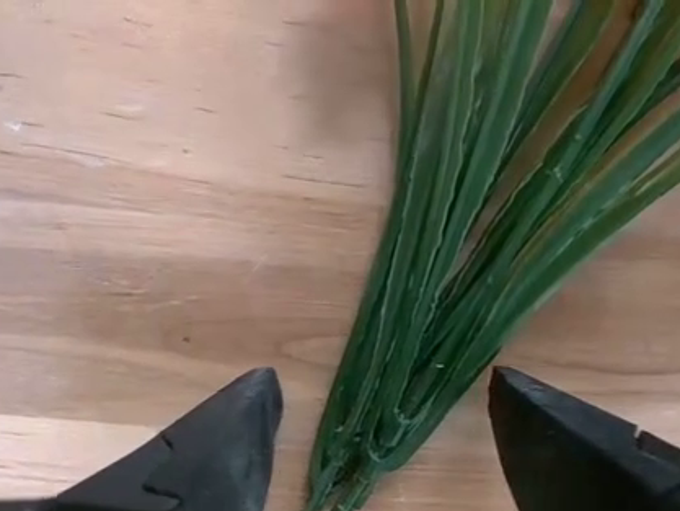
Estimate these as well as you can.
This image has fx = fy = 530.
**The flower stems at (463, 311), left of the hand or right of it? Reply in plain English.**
Relative to the end effector, the flower stems at (463, 311) falls on the right.

